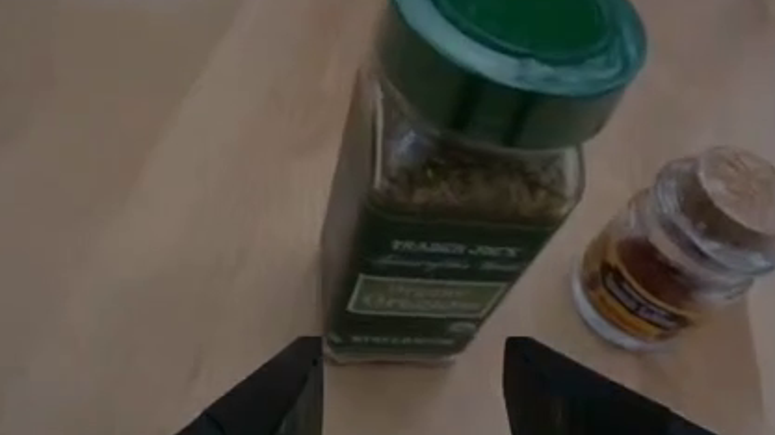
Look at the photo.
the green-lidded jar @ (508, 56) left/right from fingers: right by 1.0 cm
